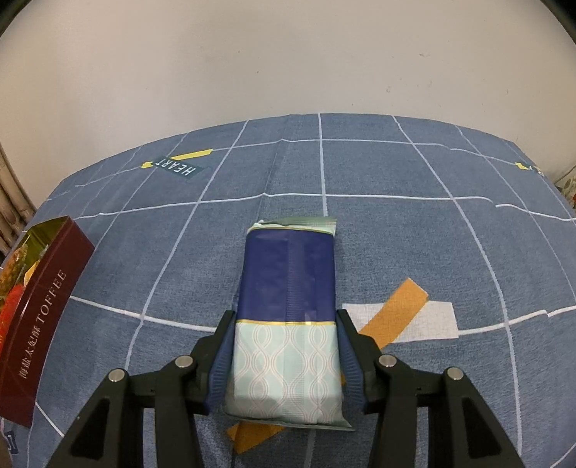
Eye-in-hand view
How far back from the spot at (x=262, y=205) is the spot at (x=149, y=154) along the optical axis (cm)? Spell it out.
Seventeen centimetres
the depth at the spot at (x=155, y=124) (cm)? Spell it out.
Forty centimetres
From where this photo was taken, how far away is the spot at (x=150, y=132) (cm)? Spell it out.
Forty-one centimetres
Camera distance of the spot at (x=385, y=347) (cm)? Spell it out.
Eleven centimetres
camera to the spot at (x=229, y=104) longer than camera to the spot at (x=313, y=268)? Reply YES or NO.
YES
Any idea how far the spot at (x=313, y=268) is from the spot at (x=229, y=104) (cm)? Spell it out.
Thirty-seven centimetres
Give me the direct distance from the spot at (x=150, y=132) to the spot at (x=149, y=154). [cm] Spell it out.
Nine centimetres
